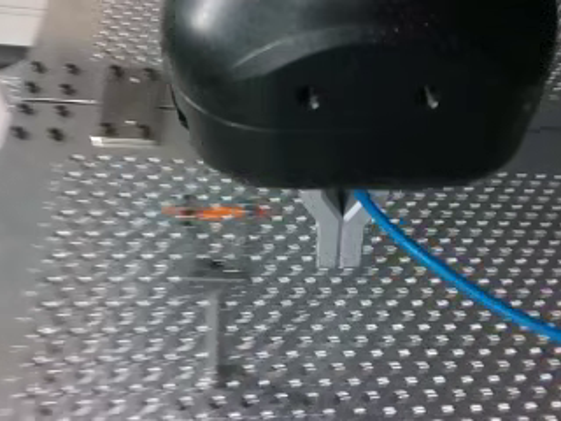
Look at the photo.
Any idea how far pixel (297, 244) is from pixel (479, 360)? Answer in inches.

6.2 inches

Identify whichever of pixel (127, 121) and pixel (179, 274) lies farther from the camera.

pixel (127, 121)

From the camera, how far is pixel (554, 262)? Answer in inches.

17.2 inches

